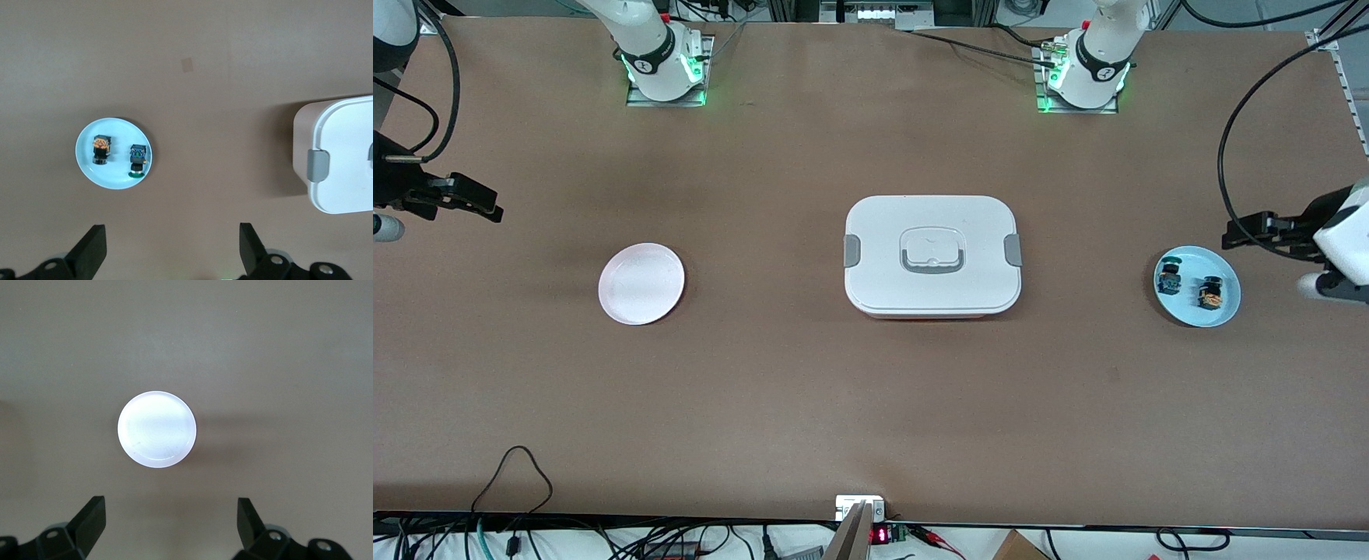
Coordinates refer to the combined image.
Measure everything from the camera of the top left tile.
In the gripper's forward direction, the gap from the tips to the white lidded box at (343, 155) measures 25.7 cm.
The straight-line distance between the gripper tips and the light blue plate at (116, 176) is 44.8 cm.
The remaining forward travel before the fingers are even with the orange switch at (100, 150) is 36.5 cm.
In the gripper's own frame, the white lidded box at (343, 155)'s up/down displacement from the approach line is 1.6 cm up.
